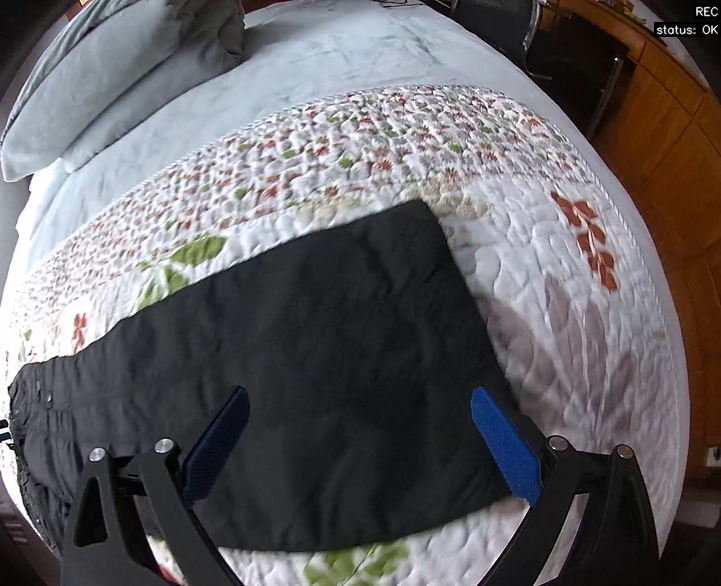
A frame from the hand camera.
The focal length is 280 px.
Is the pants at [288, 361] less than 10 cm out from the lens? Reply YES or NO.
NO
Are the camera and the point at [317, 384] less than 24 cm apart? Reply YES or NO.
YES
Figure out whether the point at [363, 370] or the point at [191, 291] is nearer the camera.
The point at [363, 370] is closest.
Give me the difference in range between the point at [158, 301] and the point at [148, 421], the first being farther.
By about 4.1 cm.
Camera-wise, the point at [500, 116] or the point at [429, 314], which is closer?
The point at [429, 314] is in front.
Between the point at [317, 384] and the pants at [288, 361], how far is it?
I get 2.4 cm.
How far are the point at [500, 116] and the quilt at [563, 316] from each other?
It's about 23.9 cm.
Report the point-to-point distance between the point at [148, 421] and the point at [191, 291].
Just about 12.2 cm.
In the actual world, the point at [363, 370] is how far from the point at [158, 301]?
About 20.5 cm, straight-line.
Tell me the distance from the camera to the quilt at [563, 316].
I'd say 16.0 cm.
